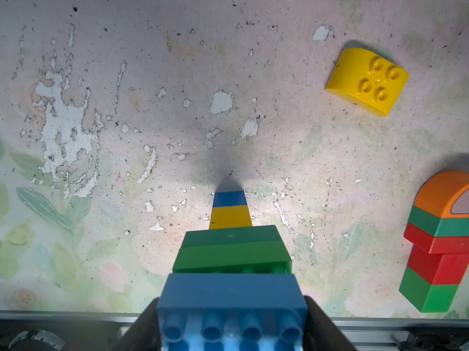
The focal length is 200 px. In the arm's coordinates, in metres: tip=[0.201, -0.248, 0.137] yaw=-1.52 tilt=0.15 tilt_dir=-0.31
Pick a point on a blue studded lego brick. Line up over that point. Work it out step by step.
Blue studded lego brick: pixel (233, 198)
Going straight down, the gripper lands at: (232, 299)
Gap right in the image: about 0.006 m
Gap up in the image: about 0.007 m
Image right, in the arm's axes = (cos(yaw), sin(yaw)) = (cos(-1.52), sin(-1.52)) = (0.051, -0.999)
Image up, in the arm's axes = (-sin(yaw), cos(yaw)) = (0.999, 0.051)
Move = gap right * image right + gap up * image up = 0.006 * (0.051, -0.999) + 0.007 * (0.999, 0.051) = (0.007, -0.006) m
Target = tip + move = (0.201, -0.248) + (0.007, -0.006) = (0.208, -0.254) m
Length of the move = sqrt(0.007^2 + (-0.006)^2) = 0.009 m
Lined up already (within 0.02 m)? 0.009 < 0.02, so yes
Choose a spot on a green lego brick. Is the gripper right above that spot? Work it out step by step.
Green lego brick: pixel (430, 297)
Going straight down, the gripper lands at: (232, 299)
Gap right in the image: about 0.228 m
Gap up in the image: about -0.103 m
Image right, in the arm's axes = (cos(yaw), sin(yaw)) = (cos(-1.52), sin(-1.52)) = (0.051, -0.999)
Image up, in the arm's axes = (-sin(yaw), cos(yaw)) = (0.999, 0.051)
Move = gap right * image right + gap up * image up = 0.228 * (0.051, -0.999) + (-0.103) * (0.999, 0.051) = (-0.091, -0.233) m
Target = tip + move = (0.201, -0.248) + (-0.091, -0.233) = (0.110, -0.481) m
Length of the move = sqrt((-0.091)^2 + (-0.233)^2) = 0.250 m
Lined up (within 0.02 m)? 0.250 >= 0.02, so no
